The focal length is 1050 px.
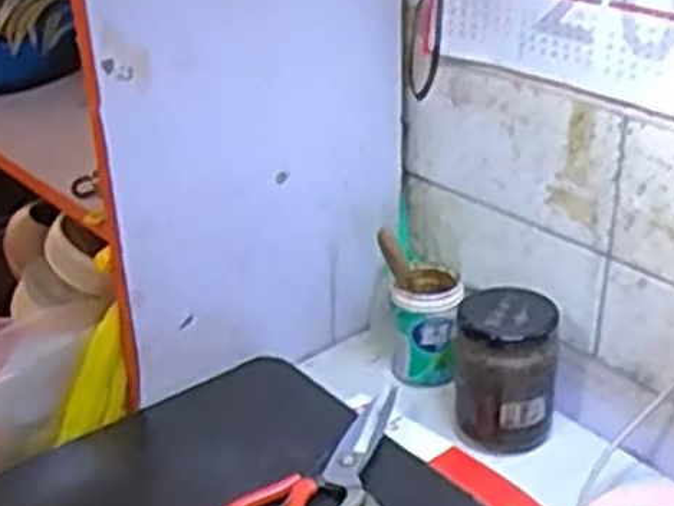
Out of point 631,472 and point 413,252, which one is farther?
point 413,252

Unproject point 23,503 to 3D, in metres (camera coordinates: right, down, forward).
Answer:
(-0.211, 0.169, 0.686)

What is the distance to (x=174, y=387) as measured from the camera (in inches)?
30.48

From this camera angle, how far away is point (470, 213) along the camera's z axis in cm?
82.1

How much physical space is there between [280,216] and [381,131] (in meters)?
0.10

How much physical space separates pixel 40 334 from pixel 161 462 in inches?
4.83

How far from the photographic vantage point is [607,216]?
710mm

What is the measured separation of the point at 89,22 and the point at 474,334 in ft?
1.03

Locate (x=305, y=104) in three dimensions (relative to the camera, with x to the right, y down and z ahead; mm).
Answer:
(-24, -105, 759)

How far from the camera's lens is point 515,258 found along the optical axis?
31.04 inches

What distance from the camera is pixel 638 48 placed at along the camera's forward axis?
25.59 inches

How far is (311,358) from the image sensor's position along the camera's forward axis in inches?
33.34

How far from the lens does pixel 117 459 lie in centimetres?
71.7

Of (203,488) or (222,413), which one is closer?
(203,488)

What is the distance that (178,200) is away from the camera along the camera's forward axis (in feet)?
2.39

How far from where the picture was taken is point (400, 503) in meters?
0.69

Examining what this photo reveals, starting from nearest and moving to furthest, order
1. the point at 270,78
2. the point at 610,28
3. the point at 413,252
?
the point at 610,28 → the point at 270,78 → the point at 413,252

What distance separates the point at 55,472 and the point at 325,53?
348 mm

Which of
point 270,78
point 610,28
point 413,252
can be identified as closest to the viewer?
point 610,28

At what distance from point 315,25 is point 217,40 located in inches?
2.97

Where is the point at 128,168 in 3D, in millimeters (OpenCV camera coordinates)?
(-138, -55, 690)

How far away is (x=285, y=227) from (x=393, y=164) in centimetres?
10.1

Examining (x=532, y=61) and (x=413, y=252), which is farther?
(x=413, y=252)
